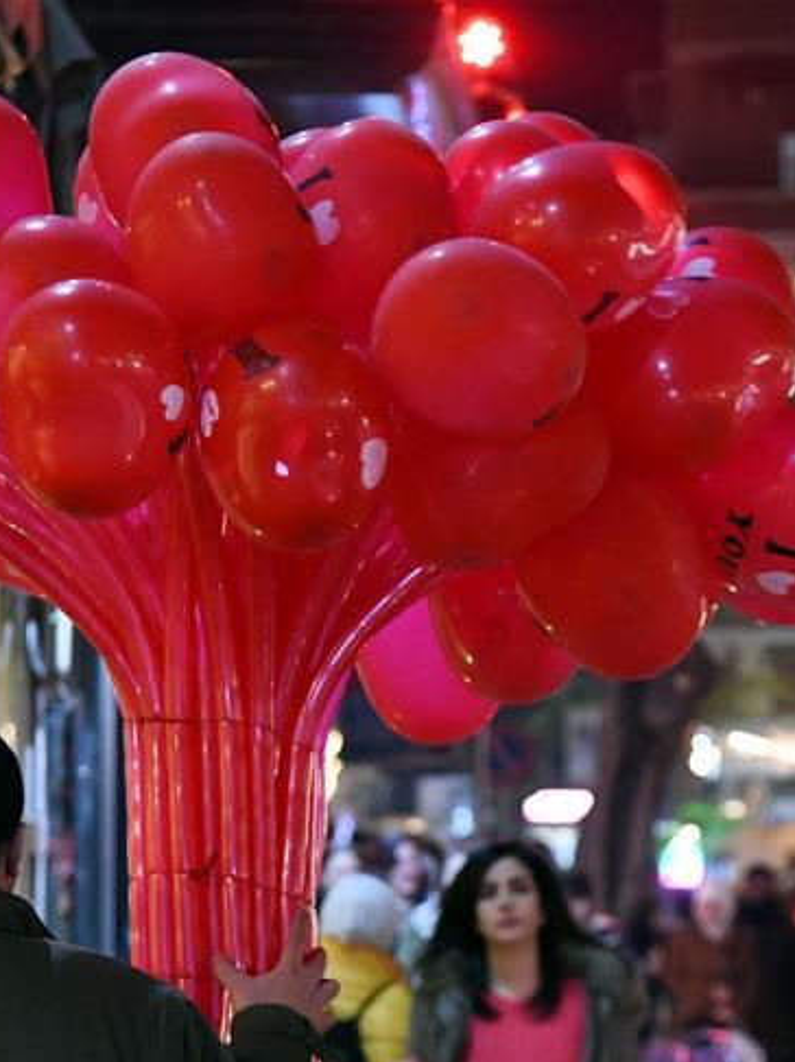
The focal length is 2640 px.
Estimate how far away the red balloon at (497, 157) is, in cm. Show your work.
Endpoints: (456, 227), (555, 136)
Physical span ≈ 23.4 cm
Span in the image = √((555 - 456)² + (227 - 136)²) = 134 px
Depth = focal length · physical span / span in the image = 2640 · 23.4 / 134 = 461.0 cm
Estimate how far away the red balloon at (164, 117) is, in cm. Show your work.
Endpoints: (88, 164), (254, 95)
Physical span ≈ 29.6 cm
Span in the image = √((254 - 88)² + (164 - 95)²) = 180 px
Depth = focal length · physical span / span in the image = 2640 · 29.6 / 180 = 434.1 cm
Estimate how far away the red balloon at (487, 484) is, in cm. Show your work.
Endpoints: (388, 473), (609, 472)
Physical span ≈ 34.4 cm
Span in the image = √((609 - 388)² + (473 - 472)²) = 221 px
Depth = focal length · physical span / span in the image = 2640 · 34.4 / 221 = 410.9 cm
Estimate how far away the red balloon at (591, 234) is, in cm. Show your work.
Endpoints: (509, 166), (654, 288)
Physical span ≈ 29.6 cm
Span in the image = √((654 - 509)² + (288 - 166)²) = 189 px
Depth = focal length · physical span / span in the image = 2640 · 29.6 / 189 = 413.5 cm
